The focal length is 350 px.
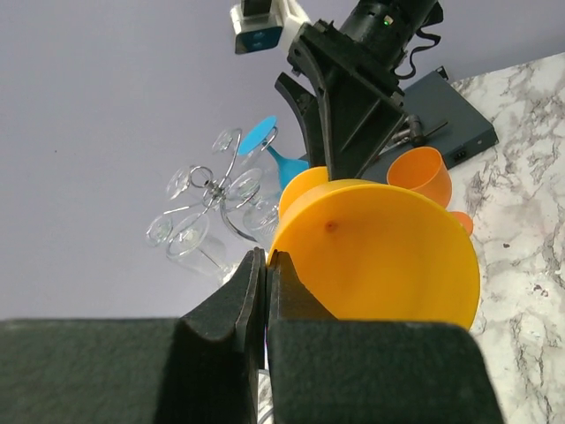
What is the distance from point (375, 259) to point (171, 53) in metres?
0.775

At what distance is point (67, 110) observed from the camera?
63.2 centimetres

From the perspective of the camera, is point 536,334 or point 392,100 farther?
point 536,334

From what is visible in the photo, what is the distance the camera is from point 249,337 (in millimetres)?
72

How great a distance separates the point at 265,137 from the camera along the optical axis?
0.468 metres

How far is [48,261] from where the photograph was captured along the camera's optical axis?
0.614 m

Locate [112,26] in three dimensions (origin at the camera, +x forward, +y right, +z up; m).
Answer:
(0.683, -0.345, 0.380)

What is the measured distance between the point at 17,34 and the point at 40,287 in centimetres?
43.6

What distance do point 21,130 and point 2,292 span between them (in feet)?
0.904

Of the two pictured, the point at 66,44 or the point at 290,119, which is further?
the point at 290,119

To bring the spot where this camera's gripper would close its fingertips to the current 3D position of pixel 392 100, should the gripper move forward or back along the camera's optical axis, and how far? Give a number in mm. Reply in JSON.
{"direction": "forward", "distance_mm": 111}

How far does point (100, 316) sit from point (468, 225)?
0.704 m

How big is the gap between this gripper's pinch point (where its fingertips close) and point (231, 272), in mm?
344

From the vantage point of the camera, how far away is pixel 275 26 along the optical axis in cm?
27.7

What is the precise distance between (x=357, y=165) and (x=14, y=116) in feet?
2.017

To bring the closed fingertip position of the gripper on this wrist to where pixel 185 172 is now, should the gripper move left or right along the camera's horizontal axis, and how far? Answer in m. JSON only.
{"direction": "left", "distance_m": 0.163}

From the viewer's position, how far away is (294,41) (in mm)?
245

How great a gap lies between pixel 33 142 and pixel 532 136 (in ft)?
2.902

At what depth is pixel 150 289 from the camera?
742mm

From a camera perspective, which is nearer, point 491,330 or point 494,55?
point 491,330

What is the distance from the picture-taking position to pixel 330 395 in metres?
0.030

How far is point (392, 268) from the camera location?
16.0cm

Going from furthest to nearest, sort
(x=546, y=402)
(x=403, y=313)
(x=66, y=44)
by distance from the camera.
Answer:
1. (x=66, y=44)
2. (x=546, y=402)
3. (x=403, y=313)

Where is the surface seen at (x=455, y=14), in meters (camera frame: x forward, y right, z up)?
(0.735, 0.365, 0.433)

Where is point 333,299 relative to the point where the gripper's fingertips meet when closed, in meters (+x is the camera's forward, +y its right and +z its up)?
(0.019, 0.030, -0.021)

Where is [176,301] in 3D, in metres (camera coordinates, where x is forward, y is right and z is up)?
(0.782, -0.248, -0.193)

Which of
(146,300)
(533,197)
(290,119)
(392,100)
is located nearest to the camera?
(392,100)
